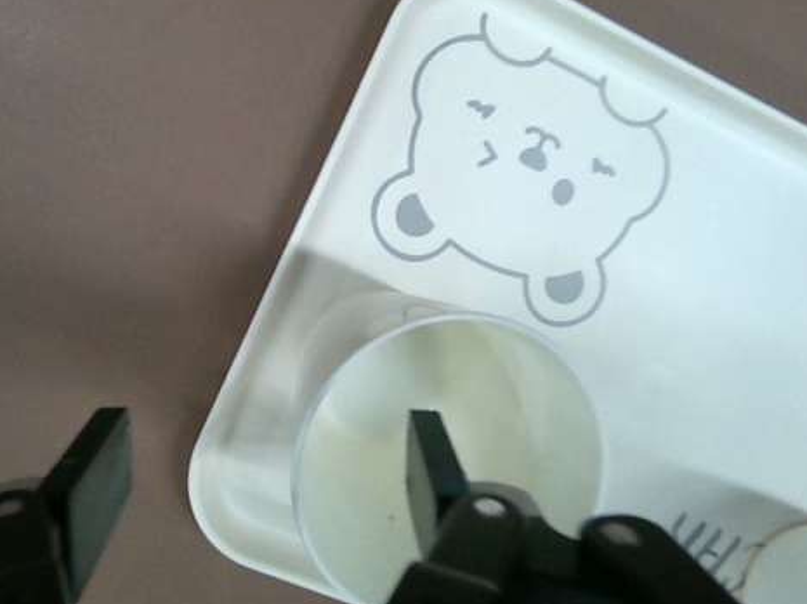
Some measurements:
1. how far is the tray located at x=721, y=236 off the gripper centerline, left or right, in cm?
Right by 16.5 centimetres
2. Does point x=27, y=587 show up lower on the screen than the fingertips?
Yes
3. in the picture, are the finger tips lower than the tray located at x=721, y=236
Yes
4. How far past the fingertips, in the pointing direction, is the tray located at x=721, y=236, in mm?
91 millimetres
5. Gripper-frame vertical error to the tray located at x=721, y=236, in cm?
Up by 4.3 centimetres
